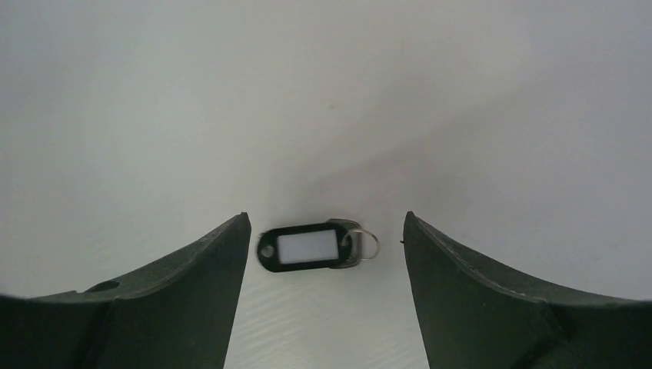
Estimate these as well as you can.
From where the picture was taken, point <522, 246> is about fifteen centimetres away.
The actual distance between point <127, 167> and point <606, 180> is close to twenty-five centimetres.
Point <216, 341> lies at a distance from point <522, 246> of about fourteen centimetres.
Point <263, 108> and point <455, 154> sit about ten centimetres from each other.
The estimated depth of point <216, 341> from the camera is eleven centimetres.
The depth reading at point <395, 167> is seventeen centimetres.
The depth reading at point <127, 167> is nineteen centimetres.
